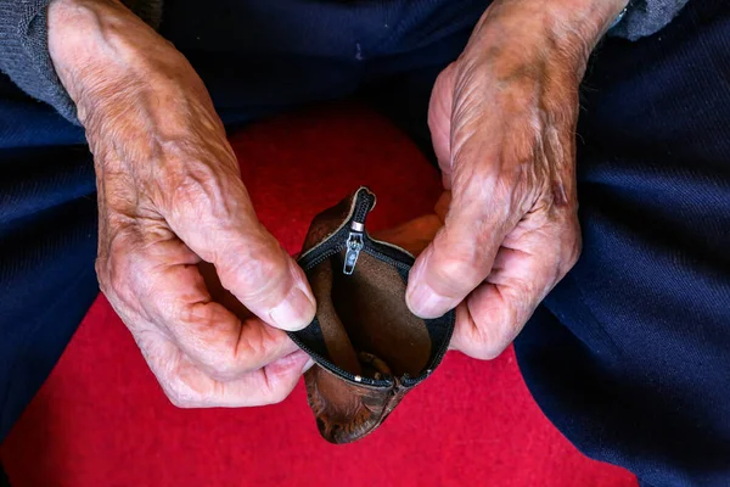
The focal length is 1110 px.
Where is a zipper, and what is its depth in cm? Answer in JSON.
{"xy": [353, 250], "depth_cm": 40.0}
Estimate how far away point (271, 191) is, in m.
0.465
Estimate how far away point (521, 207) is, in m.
0.396
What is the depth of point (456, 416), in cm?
46.8
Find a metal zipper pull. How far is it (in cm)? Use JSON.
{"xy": [353, 247], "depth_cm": 39.8}
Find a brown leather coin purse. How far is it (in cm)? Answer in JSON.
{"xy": [363, 324], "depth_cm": 42.6}
